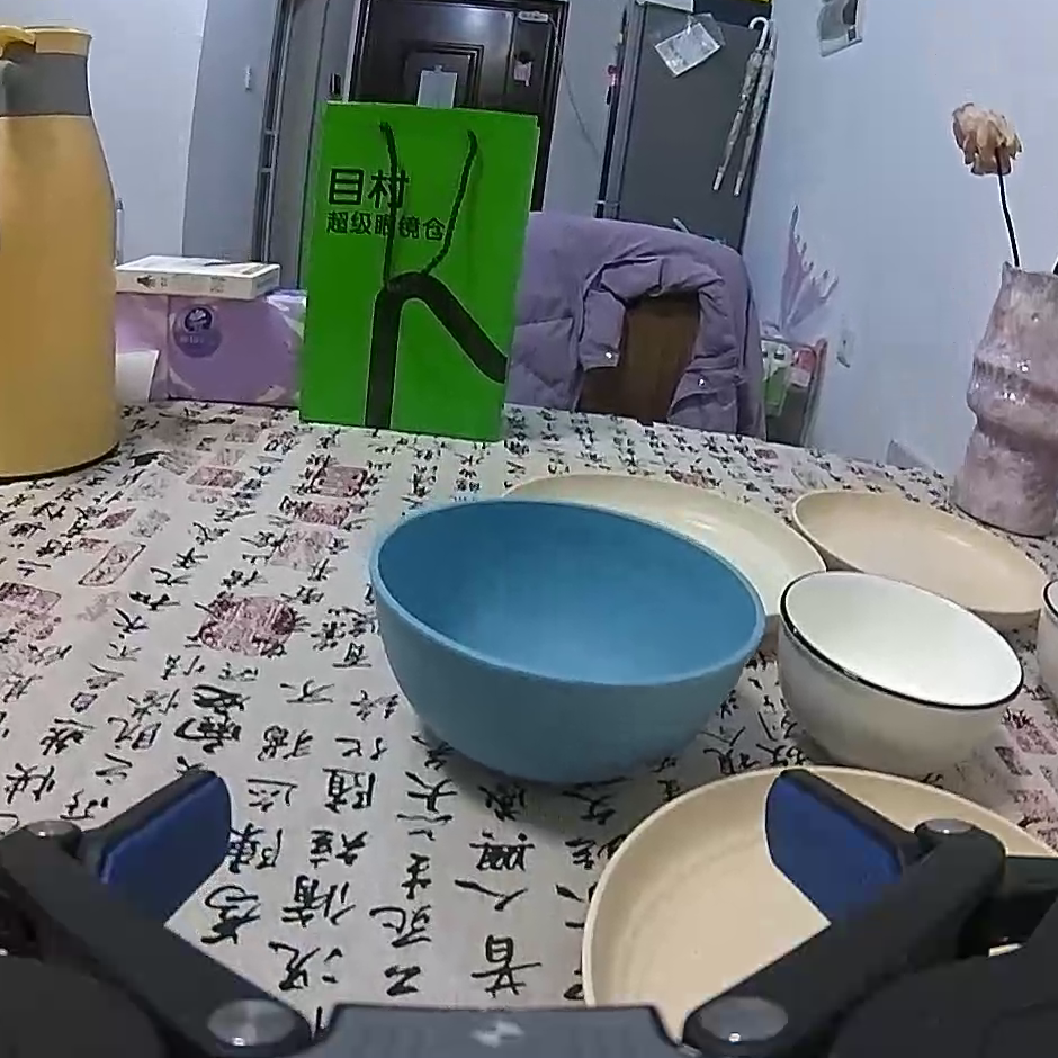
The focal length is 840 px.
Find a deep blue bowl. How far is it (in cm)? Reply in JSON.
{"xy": [563, 640], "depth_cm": 37.6}
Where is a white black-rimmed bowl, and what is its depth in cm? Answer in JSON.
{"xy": [932, 662], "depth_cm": 36.8}
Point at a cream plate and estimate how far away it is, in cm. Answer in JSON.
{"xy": [688, 911], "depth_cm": 25.9}
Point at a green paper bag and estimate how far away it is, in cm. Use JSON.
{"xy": [420, 220], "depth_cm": 63.5}
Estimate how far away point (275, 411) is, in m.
0.718
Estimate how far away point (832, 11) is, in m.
2.003
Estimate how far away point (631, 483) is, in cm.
57.5
